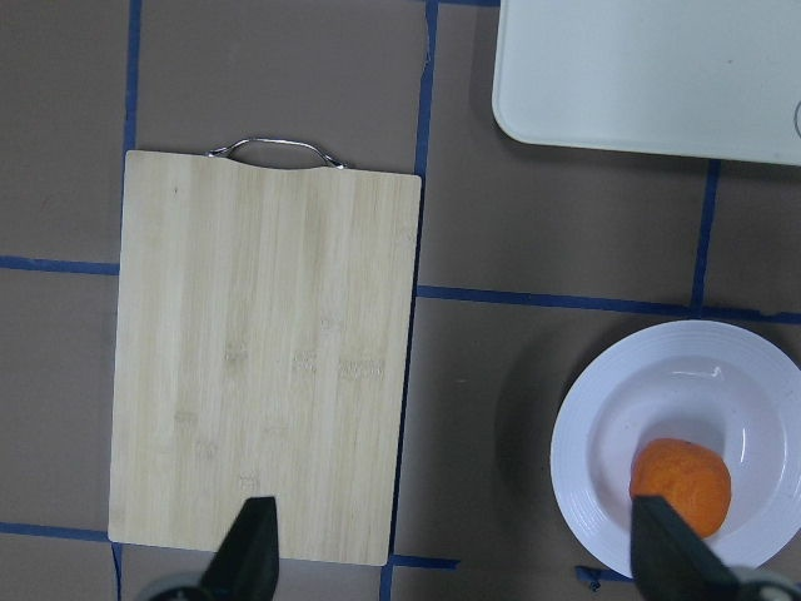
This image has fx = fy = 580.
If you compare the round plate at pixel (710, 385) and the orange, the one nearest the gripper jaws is the orange.
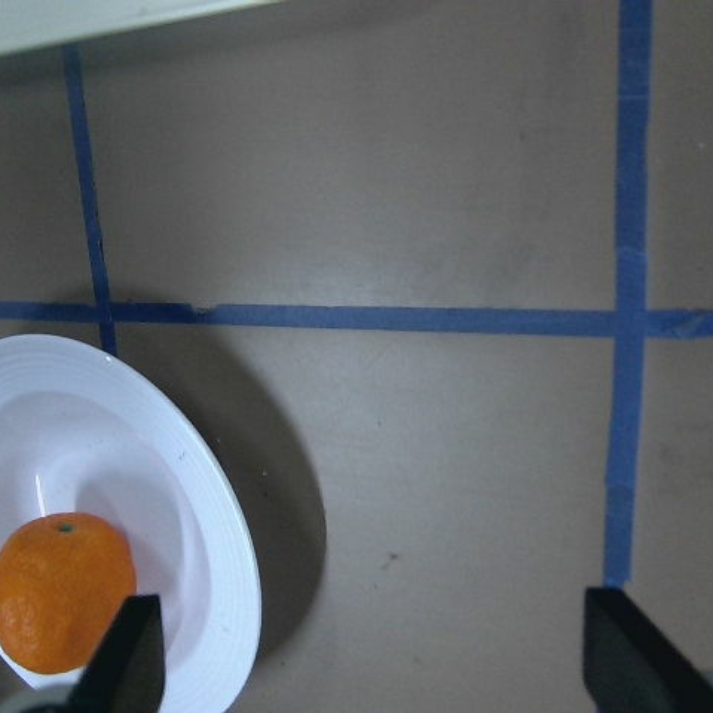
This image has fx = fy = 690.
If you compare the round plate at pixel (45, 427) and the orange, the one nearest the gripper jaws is the orange.
